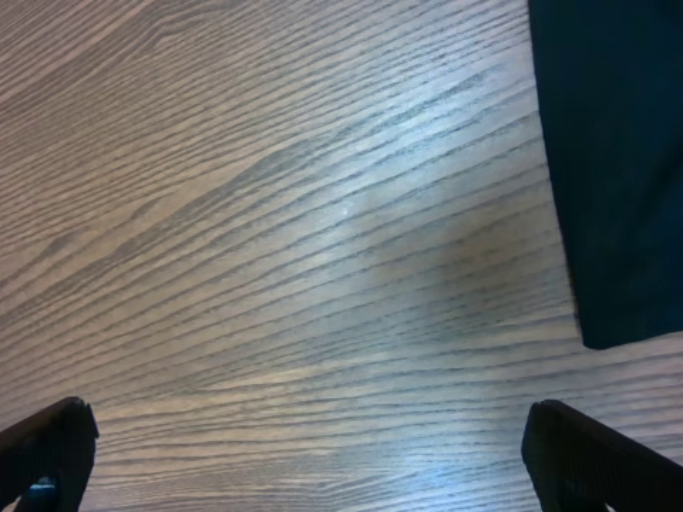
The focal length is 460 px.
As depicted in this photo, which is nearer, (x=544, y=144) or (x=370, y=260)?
(x=544, y=144)

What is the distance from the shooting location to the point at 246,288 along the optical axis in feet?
0.87

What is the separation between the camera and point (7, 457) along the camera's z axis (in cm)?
6.5

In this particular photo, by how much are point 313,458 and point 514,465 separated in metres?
0.11

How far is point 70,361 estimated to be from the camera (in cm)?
30.6

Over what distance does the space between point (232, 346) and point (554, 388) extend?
17.6 centimetres

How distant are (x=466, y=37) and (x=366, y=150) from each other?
0.225 feet

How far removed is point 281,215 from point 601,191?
0.509 feet

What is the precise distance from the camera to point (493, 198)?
0.750 ft

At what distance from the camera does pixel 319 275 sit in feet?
0.84

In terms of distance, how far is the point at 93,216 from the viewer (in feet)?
0.92

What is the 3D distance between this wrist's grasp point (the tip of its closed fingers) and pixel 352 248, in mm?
159

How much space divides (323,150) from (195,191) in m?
0.08

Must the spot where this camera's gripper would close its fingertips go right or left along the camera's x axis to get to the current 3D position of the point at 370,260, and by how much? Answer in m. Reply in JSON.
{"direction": "right", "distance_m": 0.022}

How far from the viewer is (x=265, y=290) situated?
264mm

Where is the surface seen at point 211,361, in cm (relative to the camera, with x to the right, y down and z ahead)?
(-8.1, 6.5, 28.0)

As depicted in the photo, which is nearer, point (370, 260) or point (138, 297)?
point (370, 260)

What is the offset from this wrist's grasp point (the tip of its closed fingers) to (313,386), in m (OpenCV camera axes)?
(-0.009, 0.041, 0.172)

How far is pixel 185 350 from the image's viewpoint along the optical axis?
28.3cm

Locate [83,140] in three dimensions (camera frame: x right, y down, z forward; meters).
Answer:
(-0.160, -0.072, 0.273)

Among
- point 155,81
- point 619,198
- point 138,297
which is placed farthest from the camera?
point 138,297

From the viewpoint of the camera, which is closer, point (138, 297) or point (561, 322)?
point (561, 322)

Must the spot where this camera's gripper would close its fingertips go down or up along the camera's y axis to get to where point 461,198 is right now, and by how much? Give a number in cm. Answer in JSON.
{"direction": "up", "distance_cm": 6.3}

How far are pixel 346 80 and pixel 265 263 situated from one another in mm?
107

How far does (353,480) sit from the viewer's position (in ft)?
0.89

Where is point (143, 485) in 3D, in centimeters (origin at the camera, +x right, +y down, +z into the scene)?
(-13.8, 16.0, 31.0)

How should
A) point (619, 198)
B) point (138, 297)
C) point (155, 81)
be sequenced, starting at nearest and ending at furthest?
1. point (619, 198)
2. point (155, 81)
3. point (138, 297)
